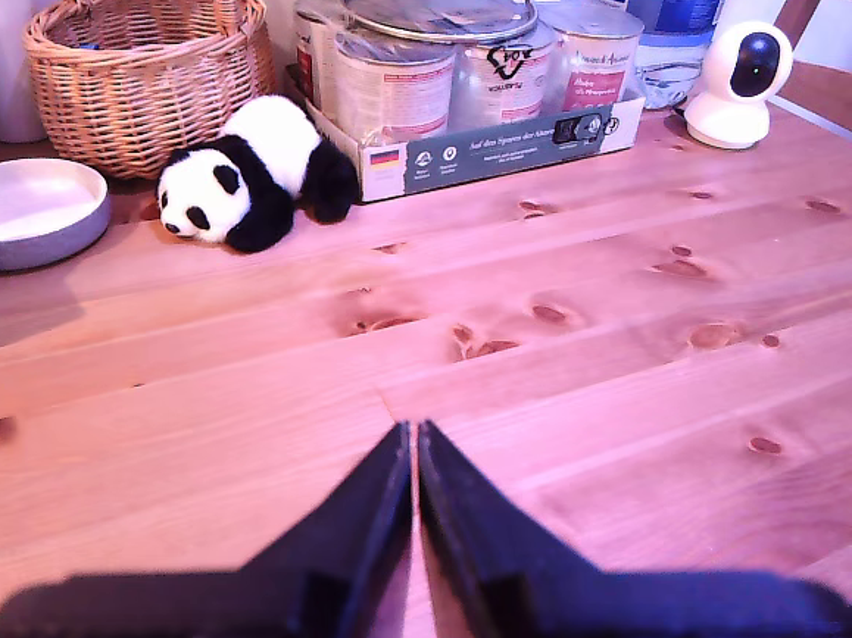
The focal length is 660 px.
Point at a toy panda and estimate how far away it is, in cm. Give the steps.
Position in the image: (231, 190)
Endpoints: (181, 237), (326, 140)
Span in pixels = sqrt((326 - 181)^2 + (237 - 140)^2) = 174 px
Real span: about 14.5 cm
Distance = focal length * real span / span in pixels = 660 * 14.5 / 174 = 55.0 cm
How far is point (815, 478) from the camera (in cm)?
36.7
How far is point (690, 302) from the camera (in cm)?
48.9
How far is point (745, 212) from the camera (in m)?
0.596
